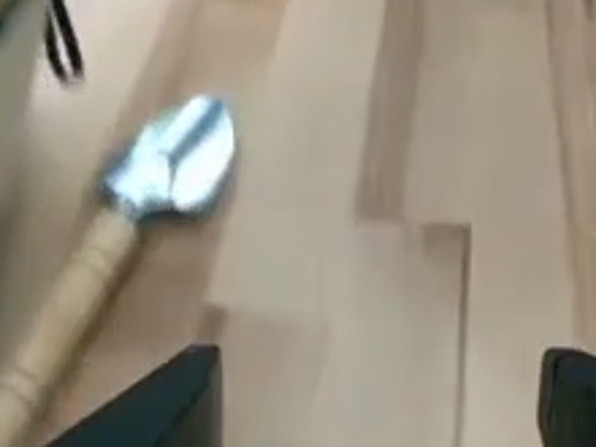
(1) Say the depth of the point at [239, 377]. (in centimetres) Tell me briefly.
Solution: Relative to the camera, the point at [239, 377] sits at a depth of 28.5 centimetres.
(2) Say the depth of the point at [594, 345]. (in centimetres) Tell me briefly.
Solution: Relative to the camera, the point at [594, 345] sits at a depth of 28.1 centimetres.
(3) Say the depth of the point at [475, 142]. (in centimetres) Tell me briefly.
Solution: Relative to the camera, the point at [475, 142] sits at a depth of 34.4 centimetres.
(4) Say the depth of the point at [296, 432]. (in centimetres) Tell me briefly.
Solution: Relative to the camera, the point at [296, 432] sits at a depth of 27.1 centimetres.
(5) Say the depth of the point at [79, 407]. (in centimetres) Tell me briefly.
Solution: Relative to the camera, the point at [79, 407] sits at a depth of 28.0 centimetres.
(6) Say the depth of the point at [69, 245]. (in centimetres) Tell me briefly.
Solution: Relative to the camera, the point at [69, 245] sits at a depth of 32.7 centimetres.
